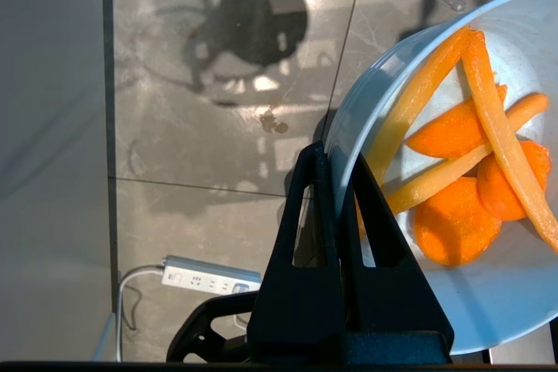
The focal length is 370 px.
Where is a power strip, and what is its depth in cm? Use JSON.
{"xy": [193, 274], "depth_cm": 79.1}
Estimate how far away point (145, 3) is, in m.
0.568
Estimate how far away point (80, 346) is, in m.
0.550
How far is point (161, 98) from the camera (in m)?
0.634
